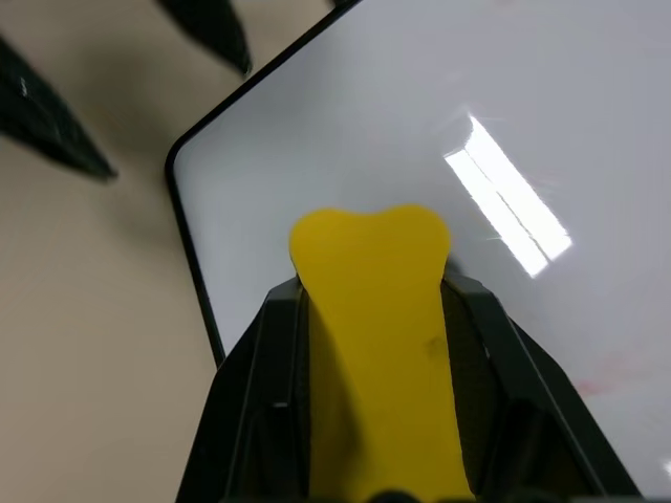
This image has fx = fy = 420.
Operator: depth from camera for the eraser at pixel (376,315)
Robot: 8.8 cm.
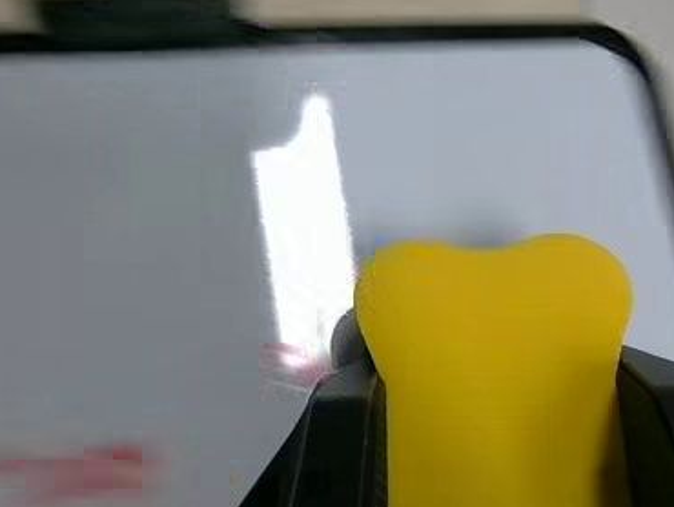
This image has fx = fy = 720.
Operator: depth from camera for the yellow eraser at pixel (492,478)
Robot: 8.1 cm.
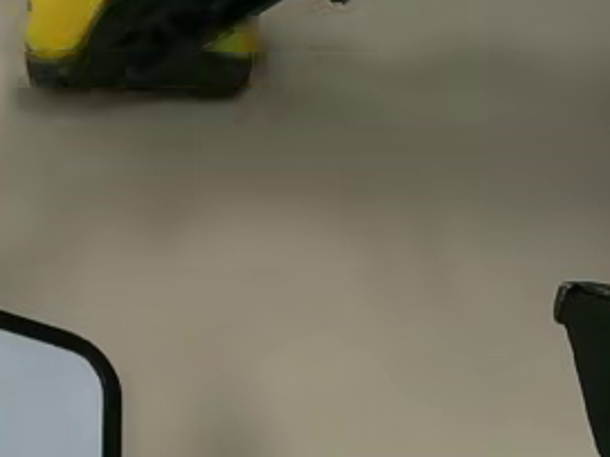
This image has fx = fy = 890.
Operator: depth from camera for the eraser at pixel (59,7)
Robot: 24.9 cm.
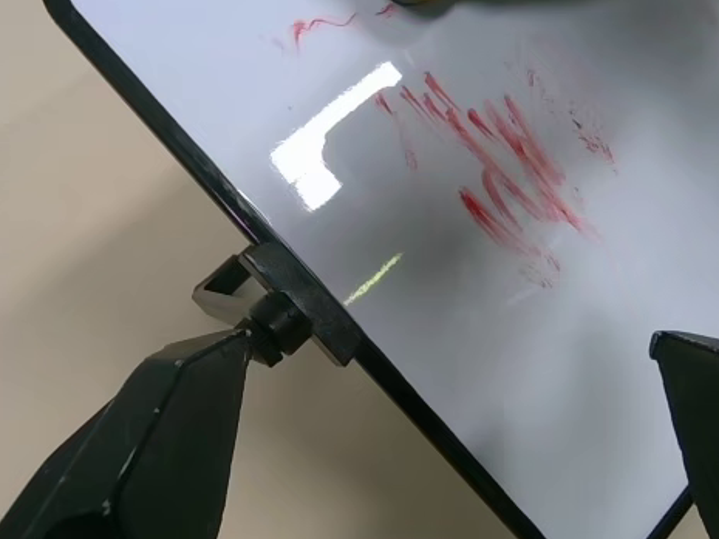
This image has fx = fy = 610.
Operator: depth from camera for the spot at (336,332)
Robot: 12.7 cm.
